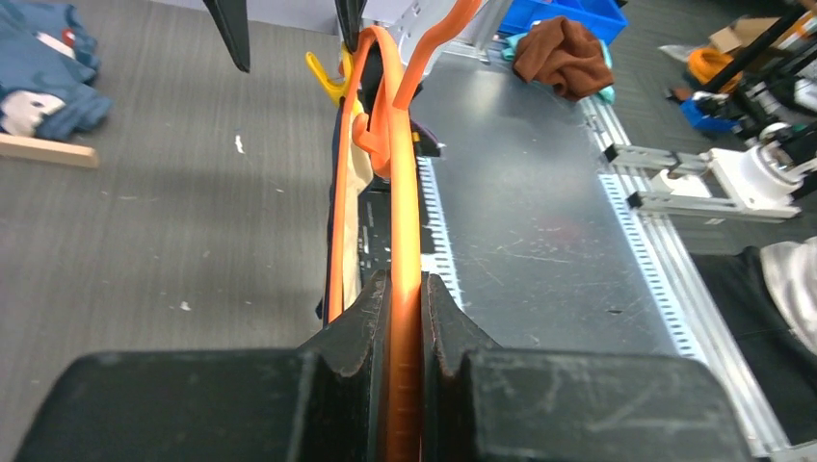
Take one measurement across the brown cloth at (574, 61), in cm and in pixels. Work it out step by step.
True size: about 19.2 cm
Edge pixels: (522, 39), (612, 77)
Apparent size = sqrt((612 - 522)^2 + (77 - 39)^2) = 98 px
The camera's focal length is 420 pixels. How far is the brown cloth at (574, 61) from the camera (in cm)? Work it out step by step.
Distance = focal length * true size / apparent size = 420 * 19.2 / 98 = 82.3 cm
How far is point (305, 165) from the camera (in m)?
0.581
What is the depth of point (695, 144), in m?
2.524
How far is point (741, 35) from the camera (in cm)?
321.0
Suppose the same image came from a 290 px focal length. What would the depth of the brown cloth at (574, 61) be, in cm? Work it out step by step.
Distance = focal length * true size / apparent size = 290 * 19.2 / 98 = 56.8 cm
